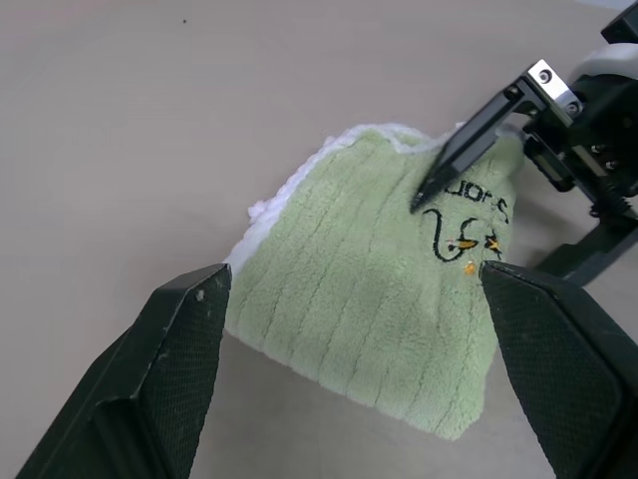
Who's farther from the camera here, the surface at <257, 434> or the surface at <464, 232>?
the surface at <464, 232>

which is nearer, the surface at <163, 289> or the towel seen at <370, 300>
the surface at <163, 289>

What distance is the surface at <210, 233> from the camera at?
182 millimetres

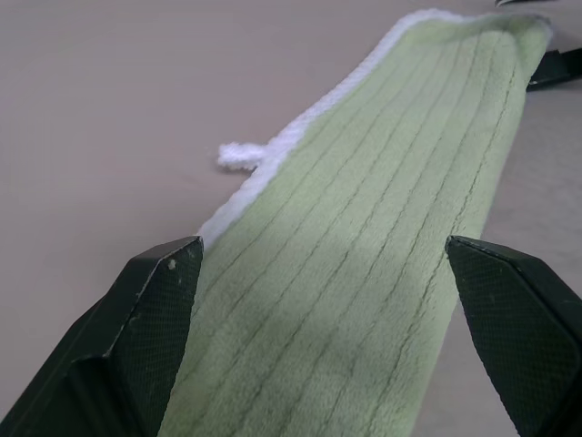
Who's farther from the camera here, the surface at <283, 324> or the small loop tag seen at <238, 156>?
the small loop tag seen at <238, 156>

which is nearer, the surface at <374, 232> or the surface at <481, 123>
the surface at <374, 232>

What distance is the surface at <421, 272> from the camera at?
150 millimetres

